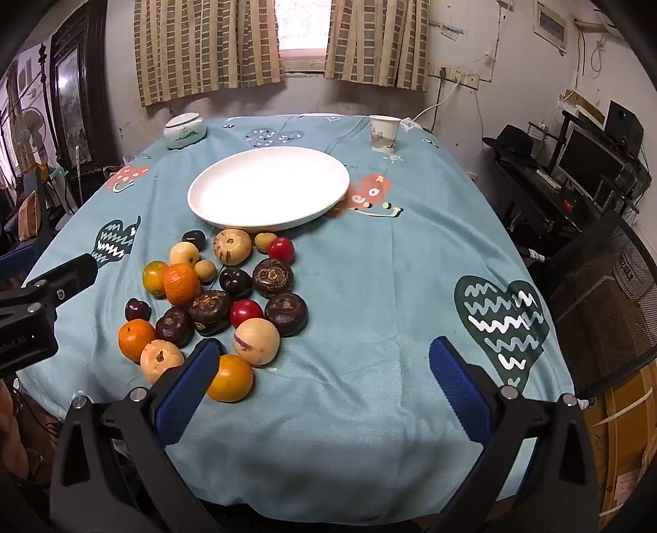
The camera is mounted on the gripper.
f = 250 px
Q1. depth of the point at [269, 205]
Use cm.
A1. 36.3cm

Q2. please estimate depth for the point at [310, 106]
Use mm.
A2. 1083mm

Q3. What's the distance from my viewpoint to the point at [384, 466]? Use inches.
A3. 5.6in

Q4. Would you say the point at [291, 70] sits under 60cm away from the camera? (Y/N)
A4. N

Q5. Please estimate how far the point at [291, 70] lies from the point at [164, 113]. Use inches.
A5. 31.6in

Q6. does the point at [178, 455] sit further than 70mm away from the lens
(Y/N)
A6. Y

